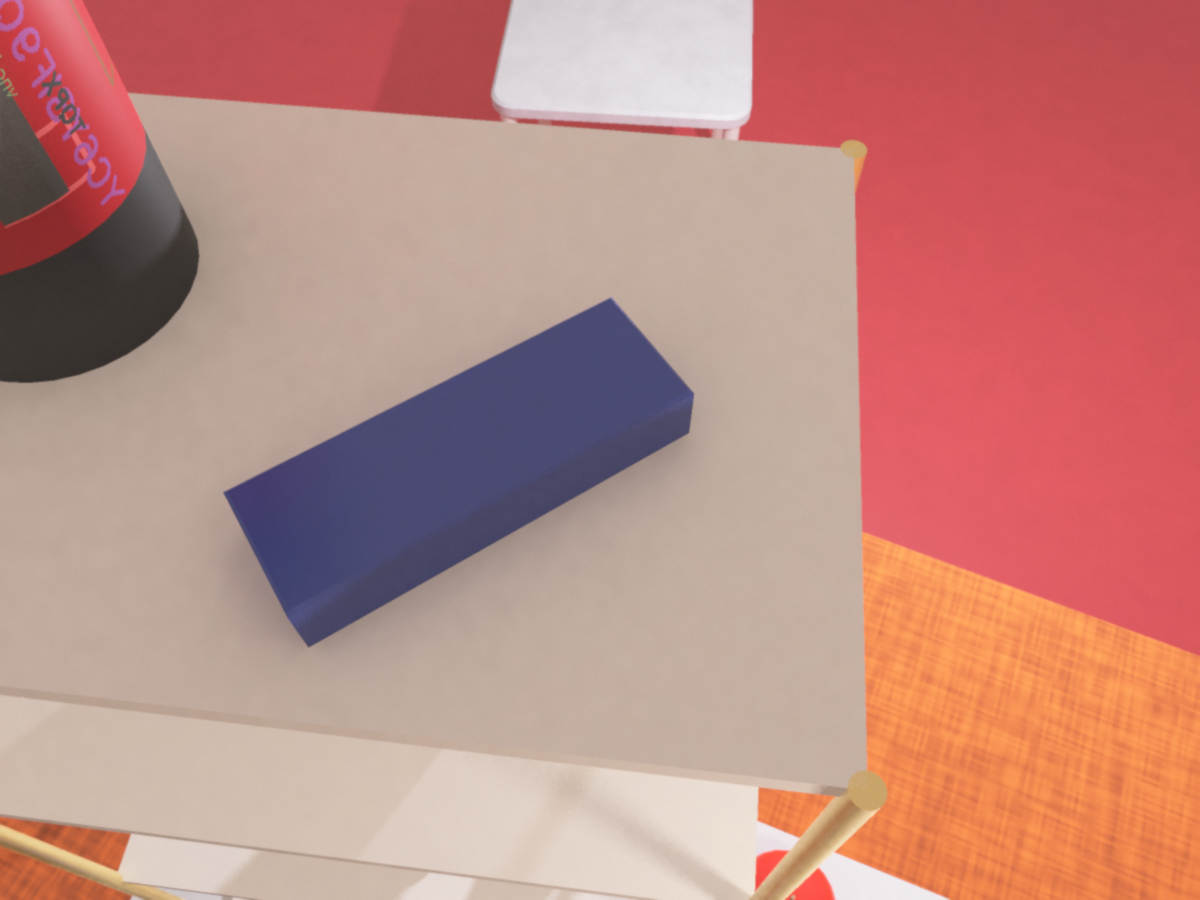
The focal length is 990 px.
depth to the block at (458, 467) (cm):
22.9
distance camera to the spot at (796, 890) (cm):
66.7
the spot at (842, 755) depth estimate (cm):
21.3
